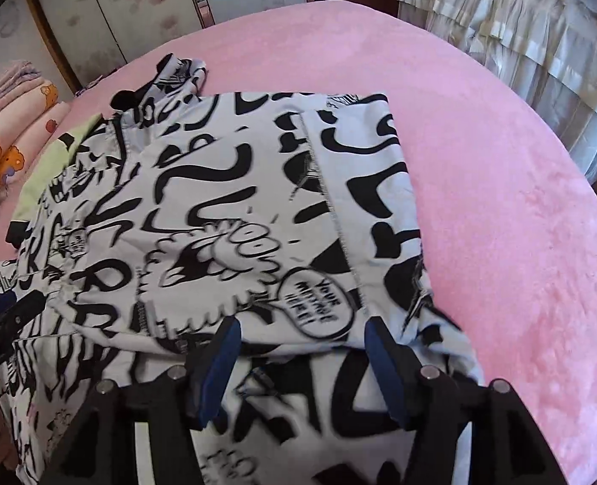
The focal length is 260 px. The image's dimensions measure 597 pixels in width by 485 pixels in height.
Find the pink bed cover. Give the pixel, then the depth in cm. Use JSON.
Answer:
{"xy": [514, 216], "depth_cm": 17.1}

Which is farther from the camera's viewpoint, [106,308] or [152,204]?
[152,204]

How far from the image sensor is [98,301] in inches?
7.32

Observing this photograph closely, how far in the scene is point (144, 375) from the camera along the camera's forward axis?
0.495ft

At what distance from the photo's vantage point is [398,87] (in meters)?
0.29

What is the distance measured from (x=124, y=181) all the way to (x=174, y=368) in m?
0.30

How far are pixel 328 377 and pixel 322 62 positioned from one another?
448 mm

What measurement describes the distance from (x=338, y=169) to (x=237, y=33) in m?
0.81

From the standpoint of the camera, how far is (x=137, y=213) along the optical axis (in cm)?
23.2

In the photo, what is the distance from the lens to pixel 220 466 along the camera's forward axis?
103mm

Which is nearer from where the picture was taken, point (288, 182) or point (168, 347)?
point (168, 347)

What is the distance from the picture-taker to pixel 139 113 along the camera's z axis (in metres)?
0.30

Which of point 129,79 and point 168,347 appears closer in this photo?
point 168,347

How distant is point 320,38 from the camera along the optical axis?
45.7 cm

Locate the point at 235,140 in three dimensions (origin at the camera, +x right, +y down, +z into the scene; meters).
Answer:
(-0.068, -0.111, 0.263)

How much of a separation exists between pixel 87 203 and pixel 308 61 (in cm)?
41.3

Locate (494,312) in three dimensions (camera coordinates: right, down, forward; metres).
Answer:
(0.137, 0.047, 0.138)

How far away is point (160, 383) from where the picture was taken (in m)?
0.07
